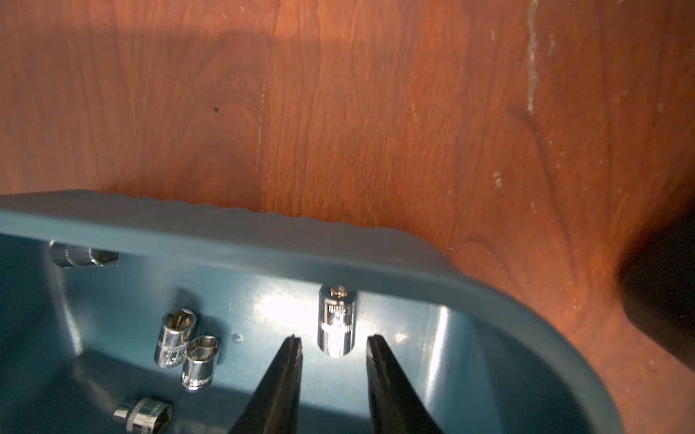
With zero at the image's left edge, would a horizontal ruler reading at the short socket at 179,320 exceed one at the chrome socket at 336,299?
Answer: No
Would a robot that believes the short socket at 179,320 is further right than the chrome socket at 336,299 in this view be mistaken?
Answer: Yes
